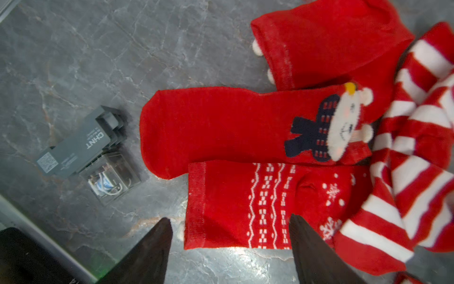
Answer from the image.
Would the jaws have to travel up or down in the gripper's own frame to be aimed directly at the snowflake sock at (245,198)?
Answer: Down.
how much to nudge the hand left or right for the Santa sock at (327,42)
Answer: Right by 0.093 m.
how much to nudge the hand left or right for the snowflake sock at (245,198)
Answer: Right by 0.015 m.
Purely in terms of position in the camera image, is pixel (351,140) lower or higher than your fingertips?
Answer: Higher.
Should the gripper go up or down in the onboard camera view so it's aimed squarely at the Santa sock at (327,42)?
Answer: Up.
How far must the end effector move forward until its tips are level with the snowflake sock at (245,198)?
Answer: 0.047 m.
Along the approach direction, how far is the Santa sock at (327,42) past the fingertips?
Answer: 0.109 m.
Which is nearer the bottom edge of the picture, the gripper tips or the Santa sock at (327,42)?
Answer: The gripper tips.
